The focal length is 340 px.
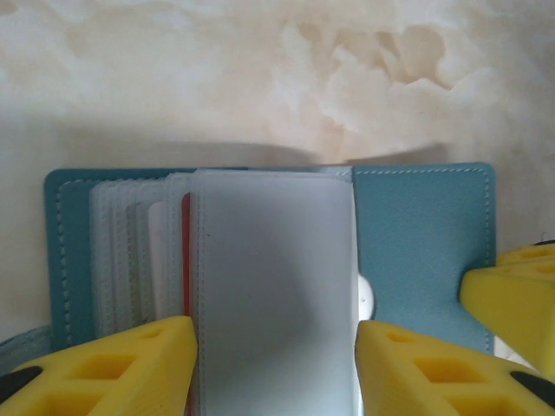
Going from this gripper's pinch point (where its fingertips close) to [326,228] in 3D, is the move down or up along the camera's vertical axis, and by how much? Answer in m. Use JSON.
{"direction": "up", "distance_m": 0.029}

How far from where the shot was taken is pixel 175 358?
8.0 cm

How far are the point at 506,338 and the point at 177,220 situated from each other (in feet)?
0.40

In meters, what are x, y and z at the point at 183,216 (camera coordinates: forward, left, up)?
(0.093, 0.024, -0.001)

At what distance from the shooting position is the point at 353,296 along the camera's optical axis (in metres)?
0.11

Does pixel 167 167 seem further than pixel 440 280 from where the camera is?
No

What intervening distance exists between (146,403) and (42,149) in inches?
2.78

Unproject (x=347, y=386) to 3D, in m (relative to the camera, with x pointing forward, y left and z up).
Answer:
(0.110, -0.024, -0.057)

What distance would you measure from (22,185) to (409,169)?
4.99 inches

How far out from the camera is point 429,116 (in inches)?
5.89

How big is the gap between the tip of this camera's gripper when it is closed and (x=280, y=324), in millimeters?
7

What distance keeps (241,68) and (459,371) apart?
104 millimetres

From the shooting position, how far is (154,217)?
0.303 ft

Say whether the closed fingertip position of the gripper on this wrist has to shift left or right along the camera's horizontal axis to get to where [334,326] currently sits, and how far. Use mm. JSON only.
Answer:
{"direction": "right", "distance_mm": 19}

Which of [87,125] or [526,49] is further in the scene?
[526,49]

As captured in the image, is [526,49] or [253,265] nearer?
[253,265]

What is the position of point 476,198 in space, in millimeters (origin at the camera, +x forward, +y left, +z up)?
(137, -83, 5)

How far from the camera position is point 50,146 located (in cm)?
9.2

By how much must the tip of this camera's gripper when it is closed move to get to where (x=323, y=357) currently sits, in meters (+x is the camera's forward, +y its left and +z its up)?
(0.012, -0.015, -0.011)

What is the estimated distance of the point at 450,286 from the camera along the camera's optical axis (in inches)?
5.38

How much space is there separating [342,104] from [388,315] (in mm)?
82

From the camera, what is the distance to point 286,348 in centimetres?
10.1

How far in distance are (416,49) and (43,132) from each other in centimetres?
14.5

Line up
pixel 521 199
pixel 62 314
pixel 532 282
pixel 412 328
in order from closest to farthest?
pixel 62 314
pixel 532 282
pixel 412 328
pixel 521 199

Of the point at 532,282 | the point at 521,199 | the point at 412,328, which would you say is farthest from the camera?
the point at 521,199

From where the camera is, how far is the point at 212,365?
0.310 feet

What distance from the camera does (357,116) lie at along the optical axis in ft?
0.44
